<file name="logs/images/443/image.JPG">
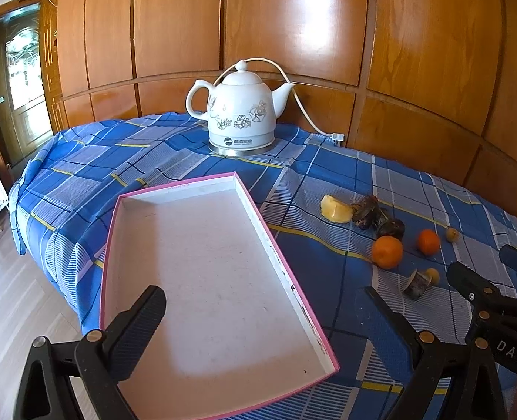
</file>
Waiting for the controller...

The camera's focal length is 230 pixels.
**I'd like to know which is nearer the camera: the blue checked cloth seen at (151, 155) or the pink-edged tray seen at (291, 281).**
The pink-edged tray

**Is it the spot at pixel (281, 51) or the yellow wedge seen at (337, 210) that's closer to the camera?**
The yellow wedge seen at (337, 210)

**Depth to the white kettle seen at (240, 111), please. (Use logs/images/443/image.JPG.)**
About 0.406 metres

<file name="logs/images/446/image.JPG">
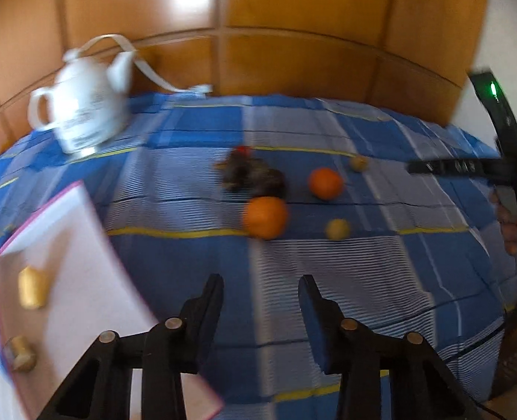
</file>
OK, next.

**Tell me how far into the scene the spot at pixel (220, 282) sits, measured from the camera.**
About 0.106 metres

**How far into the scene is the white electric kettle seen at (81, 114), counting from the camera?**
About 0.261 metres

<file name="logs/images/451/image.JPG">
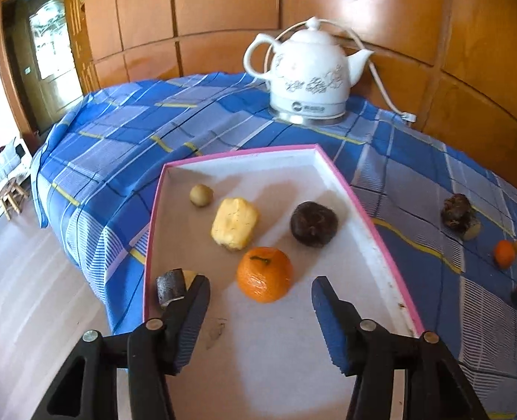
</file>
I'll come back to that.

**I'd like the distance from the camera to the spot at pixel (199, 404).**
About 0.109 metres

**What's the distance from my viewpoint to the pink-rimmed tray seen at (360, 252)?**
About 0.192 metres

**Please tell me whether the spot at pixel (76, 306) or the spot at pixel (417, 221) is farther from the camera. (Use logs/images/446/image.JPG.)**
The spot at pixel (417, 221)

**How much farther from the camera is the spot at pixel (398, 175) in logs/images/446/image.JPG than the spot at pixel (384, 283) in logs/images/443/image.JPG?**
0.086 metres

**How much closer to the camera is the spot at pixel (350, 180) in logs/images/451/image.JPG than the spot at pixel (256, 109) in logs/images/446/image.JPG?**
0.150 metres

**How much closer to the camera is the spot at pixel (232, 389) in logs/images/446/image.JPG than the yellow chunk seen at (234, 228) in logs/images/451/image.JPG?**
0.057 metres

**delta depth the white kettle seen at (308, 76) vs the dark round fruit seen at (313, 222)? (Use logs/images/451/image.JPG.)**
About 0.125 metres

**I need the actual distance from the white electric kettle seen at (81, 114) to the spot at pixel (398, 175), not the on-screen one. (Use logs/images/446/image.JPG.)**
About 0.527 metres

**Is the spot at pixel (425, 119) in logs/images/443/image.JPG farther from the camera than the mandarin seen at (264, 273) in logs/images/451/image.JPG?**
Yes

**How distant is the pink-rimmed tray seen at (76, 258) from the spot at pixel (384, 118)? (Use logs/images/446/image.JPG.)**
About 0.617 metres

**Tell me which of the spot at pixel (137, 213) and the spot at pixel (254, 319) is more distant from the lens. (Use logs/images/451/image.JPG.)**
The spot at pixel (137, 213)

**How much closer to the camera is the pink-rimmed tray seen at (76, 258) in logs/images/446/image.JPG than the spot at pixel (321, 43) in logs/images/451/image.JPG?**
0.106 metres

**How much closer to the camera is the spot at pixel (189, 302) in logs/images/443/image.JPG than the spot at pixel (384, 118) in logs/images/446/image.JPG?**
0.240 metres

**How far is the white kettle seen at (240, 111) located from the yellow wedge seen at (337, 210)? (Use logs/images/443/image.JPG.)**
About 0.260 metres

